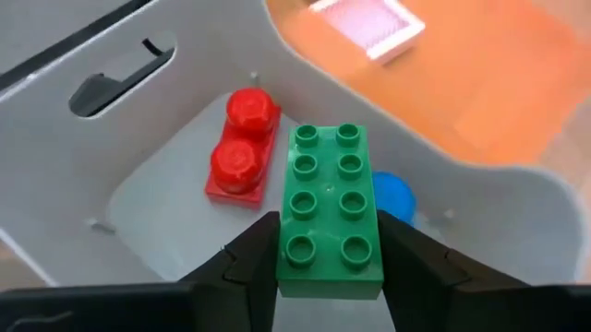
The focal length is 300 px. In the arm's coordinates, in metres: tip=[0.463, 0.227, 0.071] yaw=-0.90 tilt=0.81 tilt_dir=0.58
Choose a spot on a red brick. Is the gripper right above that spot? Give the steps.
Red brick: at (242, 146)
Spot straight below the gripper: (325, 221)
Gap right in the image ≈ -0.035 m
Gap up in the image ≈ 0.046 m
Image right, in the arm's axes = (cos(yaw), sin(yaw)) = (cos(-0.90), sin(-0.90)) = (0.622, -0.783)
Image up, in the arm's axes = (-sin(yaw), cos(yaw)) = (0.783, 0.622)
Move = gap right × image right + gap up × image up = -0.035 × (0.622, -0.783) + 0.046 × (0.783, 0.622) = (0.014, 0.056) m
Goal = tip + move = (0.463, 0.227) + (0.014, 0.056) = (0.477, 0.283) m
Distance to move = √(0.014² + 0.056²) = 0.058 m
Lined up (within 0.02 m)? 0.058 ≥ 0.02, so no
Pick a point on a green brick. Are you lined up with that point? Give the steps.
Green brick: at (330, 207)
Spot straight below the gripper: (325, 221)
Gap right in the image ≈ -0.001 m
Gap up in the image ≈ 0.000 m
Image right, in the arm's axes = (cos(yaw), sin(yaw)) = (cos(-0.90), sin(-0.90)) = (0.622, -0.783)
Image up, in the arm's axes = (-sin(yaw), cos(yaw)) = (0.783, 0.622)
Move = gap right × image right + gap up × image up = -0.001 × (0.622, -0.783) + 0.000 × (0.783, 0.622) = (-0.001, 0.001) m
Goal = tip + move = (0.463, 0.227) + (-0.001, 0.001) = (0.462, 0.228) m
Distance to move = √((-0.001)² + 0.001²) = 0.001 m
Lined up (within 0.02 m)? 0.001 < 0.02, so yes
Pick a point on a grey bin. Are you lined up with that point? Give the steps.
Grey bin: at (138, 199)
Spot straight below the gripper: (325, 221)
Gap right in the image ≈ -0.095 m
Gap up in the image ≈ 0.028 m
Image right, in the arm's axes = (cos(yaw), sin(yaw)) = (cos(-0.90), sin(-0.90)) = (0.622, -0.783)
Image up, in the arm's axes = (-sin(yaw), cos(yaw)) = (0.783, 0.622)
Move = gap right × image right + gap up × image up = -0.095 × (0.622, -0.783) + 0.028 × (0.783, 0.622) = (-0.037, 0.092) m
Goal = tip + move = (0.463, 0.227) + (-0.037, 0.092) = (0.426, 0.319) m
Distance to move = √((-0.037)² + 0.092²) = 0.099 m
Lined up (within 0.02 m)? 0.099 ≥ 0.02, so no
